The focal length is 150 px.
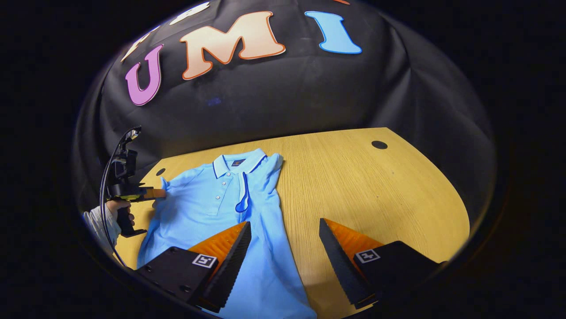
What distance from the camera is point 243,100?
0.408 m

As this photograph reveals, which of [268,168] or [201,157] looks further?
[201,157]

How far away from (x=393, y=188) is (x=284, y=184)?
24.9 cm

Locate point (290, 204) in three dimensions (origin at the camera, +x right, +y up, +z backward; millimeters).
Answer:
(13, -89, -260)

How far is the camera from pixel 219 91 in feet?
1.228

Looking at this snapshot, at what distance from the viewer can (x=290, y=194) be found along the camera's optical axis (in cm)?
28.0

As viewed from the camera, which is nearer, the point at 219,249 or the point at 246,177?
the point at 219,249

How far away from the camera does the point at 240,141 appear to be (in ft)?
1.670

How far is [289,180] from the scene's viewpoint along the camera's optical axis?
12.40 inches

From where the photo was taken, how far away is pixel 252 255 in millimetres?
177

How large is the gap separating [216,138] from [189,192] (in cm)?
26.3

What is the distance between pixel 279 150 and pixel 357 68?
1.479ft

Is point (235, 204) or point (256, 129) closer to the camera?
point (235, 204)

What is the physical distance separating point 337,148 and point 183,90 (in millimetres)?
568

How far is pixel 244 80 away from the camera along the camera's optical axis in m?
0.362

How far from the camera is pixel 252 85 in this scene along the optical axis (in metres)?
0.376

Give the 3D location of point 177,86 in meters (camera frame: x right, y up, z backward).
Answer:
(-0.381, 0.313, -0.326)

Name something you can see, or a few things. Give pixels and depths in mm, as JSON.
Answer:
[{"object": "table", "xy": [376, 190], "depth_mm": 245}, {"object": "black cloth wall", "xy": [283, 106], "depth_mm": 436}]
